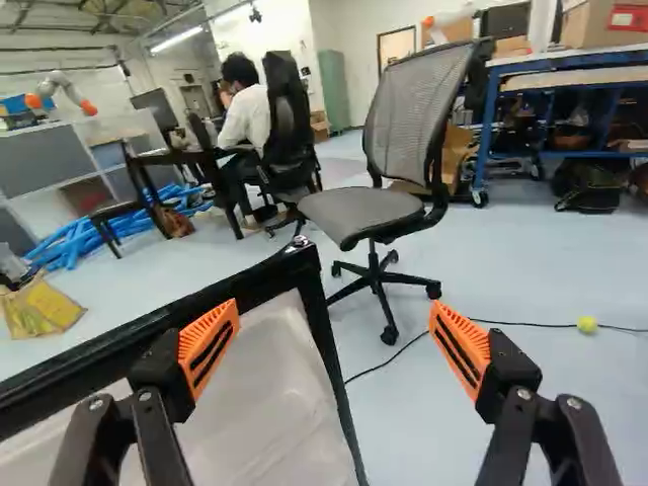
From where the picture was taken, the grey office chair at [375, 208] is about 0.96 m away.
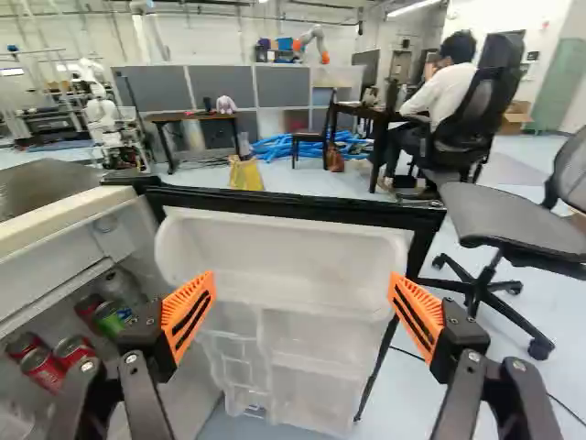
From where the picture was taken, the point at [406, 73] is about 6.83 m away.
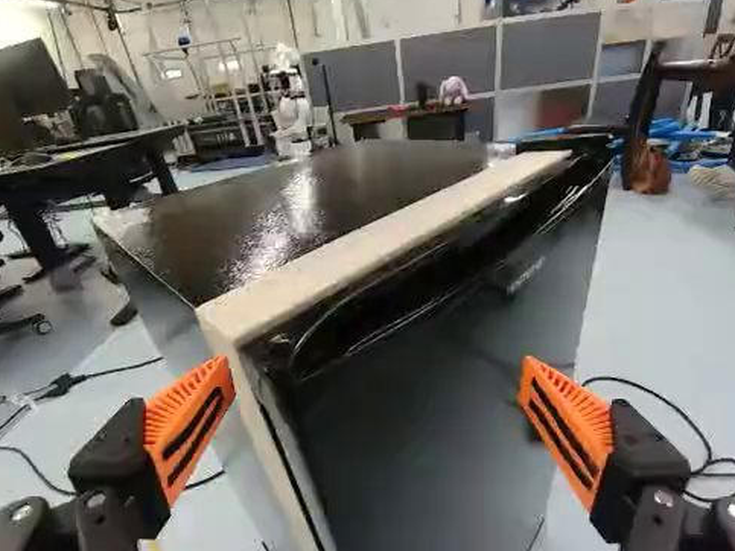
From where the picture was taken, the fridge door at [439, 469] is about 0.30 m away.
